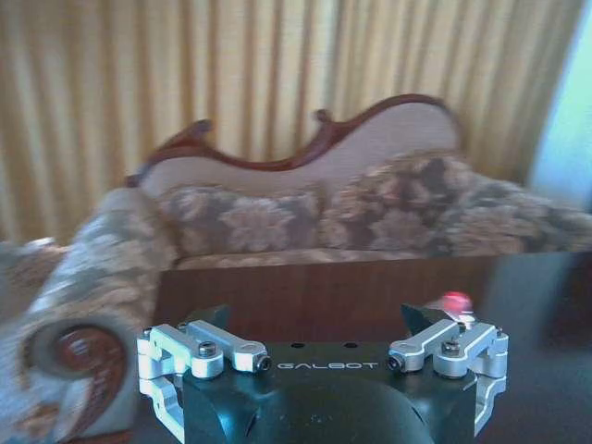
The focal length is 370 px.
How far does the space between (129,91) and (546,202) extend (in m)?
2.034

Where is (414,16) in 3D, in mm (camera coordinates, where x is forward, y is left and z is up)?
(2182, -710, 1267)

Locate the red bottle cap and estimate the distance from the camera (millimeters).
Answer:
(455, 302), 502 millimeters

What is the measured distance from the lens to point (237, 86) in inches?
80.16

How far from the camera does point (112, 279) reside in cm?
92.7

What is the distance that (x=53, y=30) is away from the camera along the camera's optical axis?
173.4 cm

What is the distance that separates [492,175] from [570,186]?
25.21 inches

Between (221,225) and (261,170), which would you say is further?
(261,170)

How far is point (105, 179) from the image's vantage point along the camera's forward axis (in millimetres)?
2065

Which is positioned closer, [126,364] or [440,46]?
[126,364]

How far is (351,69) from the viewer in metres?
2.196

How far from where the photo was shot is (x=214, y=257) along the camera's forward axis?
145.1 centimetres

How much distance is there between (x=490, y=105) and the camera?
257.3 cm

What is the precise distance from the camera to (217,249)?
1475mm

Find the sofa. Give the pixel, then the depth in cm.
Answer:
(278, 223), 156.1 cm

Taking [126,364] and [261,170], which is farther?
[261,170]

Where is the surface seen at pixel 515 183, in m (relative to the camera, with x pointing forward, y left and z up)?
(2.779, -1.678, 0.328)

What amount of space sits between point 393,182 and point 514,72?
1.617m

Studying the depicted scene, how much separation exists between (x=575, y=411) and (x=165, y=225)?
1317 millimetres
